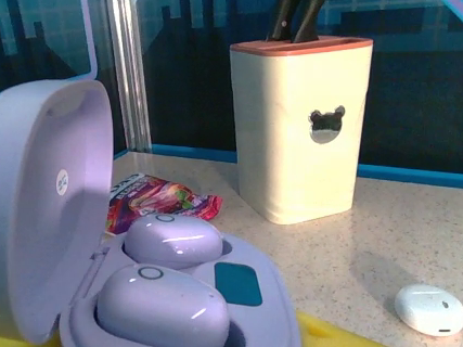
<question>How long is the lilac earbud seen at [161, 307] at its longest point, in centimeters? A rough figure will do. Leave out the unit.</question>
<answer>2</answer>
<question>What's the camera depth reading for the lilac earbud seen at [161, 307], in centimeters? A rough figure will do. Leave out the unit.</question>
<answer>6</answer>
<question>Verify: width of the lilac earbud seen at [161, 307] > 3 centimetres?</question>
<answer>no</answer>
